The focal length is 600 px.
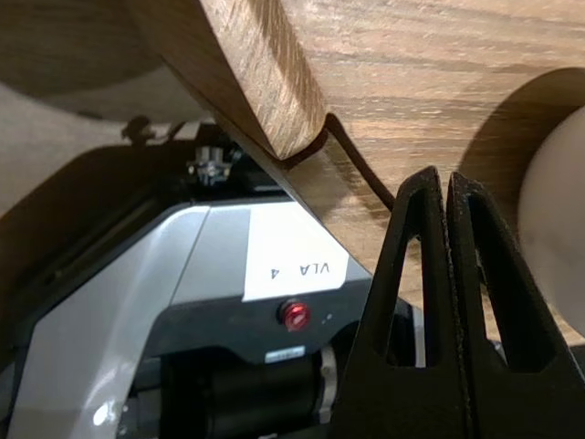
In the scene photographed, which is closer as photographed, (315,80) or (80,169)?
(315,80)

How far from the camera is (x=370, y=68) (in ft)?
0.465

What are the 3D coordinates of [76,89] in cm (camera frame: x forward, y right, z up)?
(71.9, -23.9, 14.7)

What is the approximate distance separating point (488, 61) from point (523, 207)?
1.72 inches

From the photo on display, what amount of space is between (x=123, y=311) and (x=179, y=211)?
0.101m

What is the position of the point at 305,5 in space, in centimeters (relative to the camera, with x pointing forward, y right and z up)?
(12.9, 0.3, 4.6)

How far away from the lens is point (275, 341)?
0.629 metres

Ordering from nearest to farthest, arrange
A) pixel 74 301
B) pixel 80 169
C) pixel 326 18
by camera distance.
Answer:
pixel 326 18, pixel 74 301, pixel 80 169

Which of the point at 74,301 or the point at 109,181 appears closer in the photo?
the point at 74,301

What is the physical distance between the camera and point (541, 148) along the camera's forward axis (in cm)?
16.5

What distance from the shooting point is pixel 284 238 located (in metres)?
0.570

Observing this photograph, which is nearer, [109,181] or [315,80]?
[315,80]

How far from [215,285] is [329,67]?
0.445 meters

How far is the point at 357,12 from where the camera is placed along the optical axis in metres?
0.135

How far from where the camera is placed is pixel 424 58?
147 mm

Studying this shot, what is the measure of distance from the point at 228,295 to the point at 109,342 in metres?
0.107

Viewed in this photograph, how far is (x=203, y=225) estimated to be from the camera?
0.533 m

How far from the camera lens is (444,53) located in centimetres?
14.9

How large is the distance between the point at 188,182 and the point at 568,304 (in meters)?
0.433

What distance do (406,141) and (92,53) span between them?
0.634 metres

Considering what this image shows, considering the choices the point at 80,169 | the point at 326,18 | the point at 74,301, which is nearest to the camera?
the point at 326,18

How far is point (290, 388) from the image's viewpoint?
0.717 m

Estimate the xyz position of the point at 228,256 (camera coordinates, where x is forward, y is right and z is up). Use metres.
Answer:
(0.556, -0.055, -0.032)
